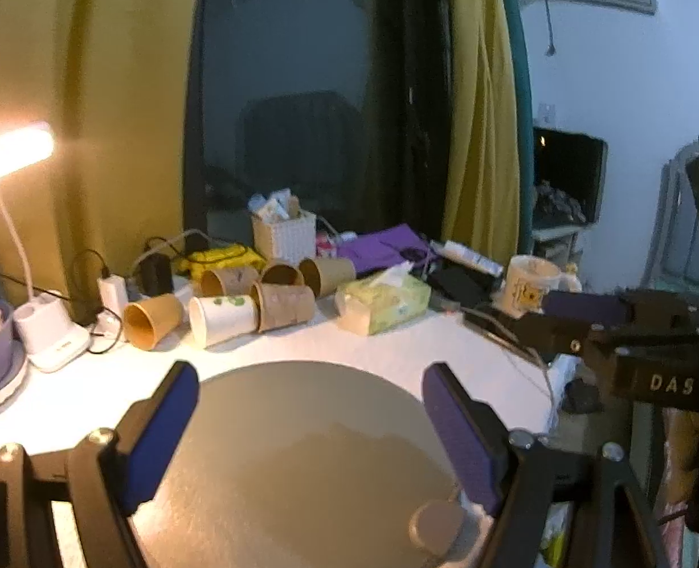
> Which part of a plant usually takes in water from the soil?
The roots usually take in water from the soil.
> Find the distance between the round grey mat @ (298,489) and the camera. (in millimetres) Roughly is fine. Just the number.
259
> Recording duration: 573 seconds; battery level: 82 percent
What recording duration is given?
The recording duration given is 573 seconds.
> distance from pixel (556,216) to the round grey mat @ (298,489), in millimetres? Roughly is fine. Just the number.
1628
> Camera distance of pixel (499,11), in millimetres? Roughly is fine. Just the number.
913
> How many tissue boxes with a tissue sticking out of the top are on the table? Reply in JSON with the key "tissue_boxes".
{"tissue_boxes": 1}
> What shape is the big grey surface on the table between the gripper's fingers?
Round, like a disc
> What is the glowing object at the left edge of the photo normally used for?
It is a lamp, normally used to light up the area around it.
